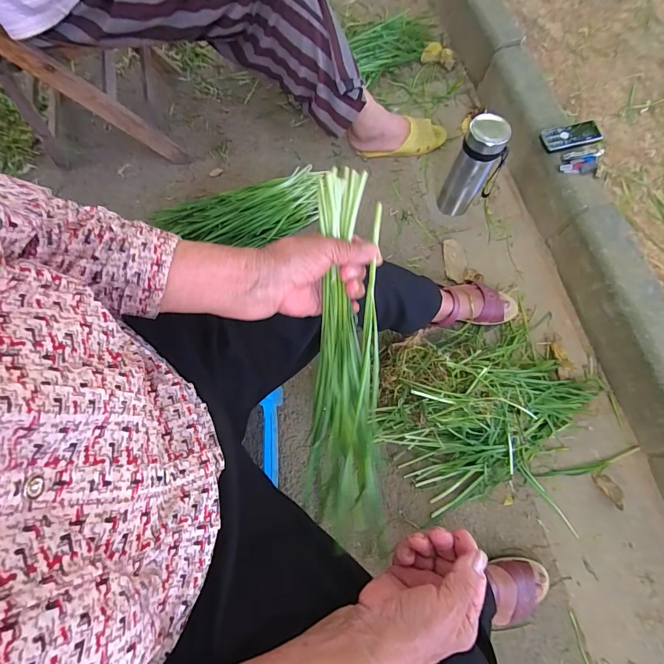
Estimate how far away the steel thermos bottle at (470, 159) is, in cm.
85.9
